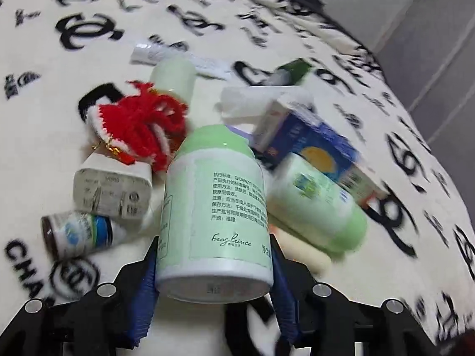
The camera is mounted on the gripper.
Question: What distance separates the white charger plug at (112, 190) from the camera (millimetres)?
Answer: About 118 mm from the camera.

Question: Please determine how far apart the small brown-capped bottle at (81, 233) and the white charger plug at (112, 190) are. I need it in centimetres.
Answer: About 2.7 cm.

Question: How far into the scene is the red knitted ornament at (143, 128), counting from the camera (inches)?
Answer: Approximately 5.8 in.

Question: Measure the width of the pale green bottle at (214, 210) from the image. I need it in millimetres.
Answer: Maybe 43 mm.

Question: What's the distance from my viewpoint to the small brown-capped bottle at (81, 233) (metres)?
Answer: 0.112 m.

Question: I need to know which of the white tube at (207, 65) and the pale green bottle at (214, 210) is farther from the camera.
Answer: The farther one is the white tube.

